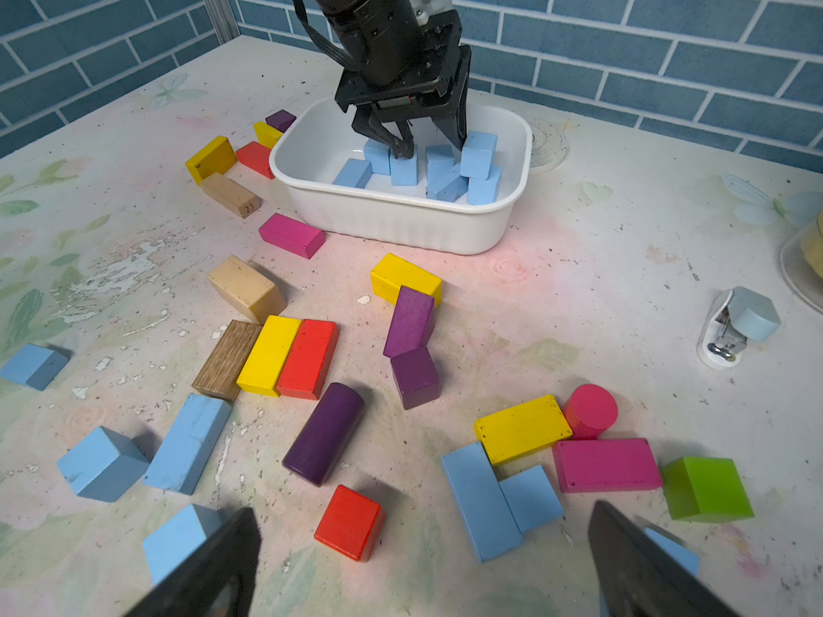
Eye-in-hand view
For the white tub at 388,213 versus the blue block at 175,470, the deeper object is the white tub.
